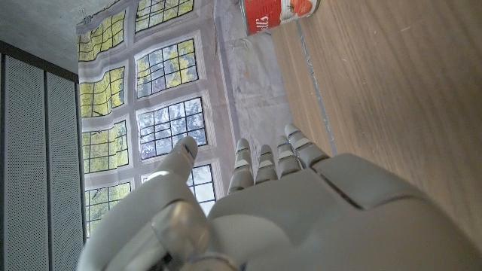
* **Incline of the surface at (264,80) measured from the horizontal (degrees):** 89
